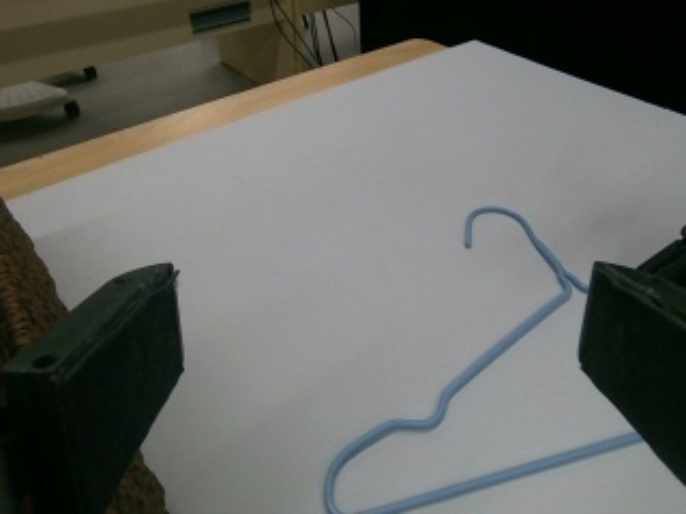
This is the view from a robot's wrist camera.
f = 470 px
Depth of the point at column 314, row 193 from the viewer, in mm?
around 387 millimetres
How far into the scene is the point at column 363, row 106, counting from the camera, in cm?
around 51 centimetres
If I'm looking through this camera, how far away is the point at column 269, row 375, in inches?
around 10 inches
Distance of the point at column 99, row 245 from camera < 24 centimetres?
no
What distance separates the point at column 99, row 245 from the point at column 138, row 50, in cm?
around 118 centimetres
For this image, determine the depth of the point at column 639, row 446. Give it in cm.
around 24 centimetres
